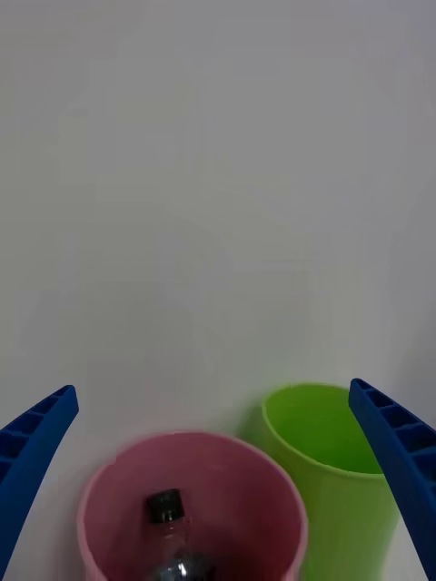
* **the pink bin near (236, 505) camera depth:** 34 cm
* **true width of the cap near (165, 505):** 3 cm
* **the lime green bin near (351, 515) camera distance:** 33 cm
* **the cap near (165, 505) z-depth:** 33 cm
